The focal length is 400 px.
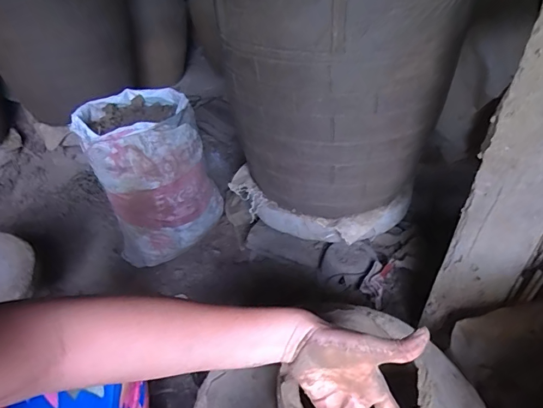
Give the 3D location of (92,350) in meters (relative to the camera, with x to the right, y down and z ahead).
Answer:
(-0.129, 0.106, 0.290)

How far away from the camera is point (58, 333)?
0.28 m

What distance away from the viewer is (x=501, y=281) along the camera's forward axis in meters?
0.57

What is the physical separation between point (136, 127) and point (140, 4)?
48.3 centimetres

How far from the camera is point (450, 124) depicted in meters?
1.06

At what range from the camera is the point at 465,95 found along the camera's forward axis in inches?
40.95

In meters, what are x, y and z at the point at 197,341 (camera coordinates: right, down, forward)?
(-0.060, 0.111, 0.325)

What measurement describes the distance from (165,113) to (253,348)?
31.18 inches

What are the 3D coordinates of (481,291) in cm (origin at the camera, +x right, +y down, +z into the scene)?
(30.8, 12.7, 58.9)

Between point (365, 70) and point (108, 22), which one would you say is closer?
point (365, 70)

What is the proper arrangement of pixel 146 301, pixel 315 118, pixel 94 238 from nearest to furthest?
pixel 146 301 < pixel 315 118 < pixel 94 238

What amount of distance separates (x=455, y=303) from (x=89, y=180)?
1129 mm

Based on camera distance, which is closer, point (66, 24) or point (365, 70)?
point (365, 70)

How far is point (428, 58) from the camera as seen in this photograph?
1.959 ft

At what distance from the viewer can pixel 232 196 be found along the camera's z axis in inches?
45.59

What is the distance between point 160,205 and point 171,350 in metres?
0.71

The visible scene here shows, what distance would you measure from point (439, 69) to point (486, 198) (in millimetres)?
230

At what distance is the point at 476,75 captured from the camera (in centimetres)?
101.5

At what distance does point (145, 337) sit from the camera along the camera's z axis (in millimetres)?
309

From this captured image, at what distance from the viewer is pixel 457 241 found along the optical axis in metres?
0.58

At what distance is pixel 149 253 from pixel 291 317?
2.714 feet

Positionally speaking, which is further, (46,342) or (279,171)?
(279,171)

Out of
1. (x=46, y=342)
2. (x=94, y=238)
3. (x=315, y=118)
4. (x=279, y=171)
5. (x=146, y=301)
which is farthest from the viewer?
(x=94, y=238)
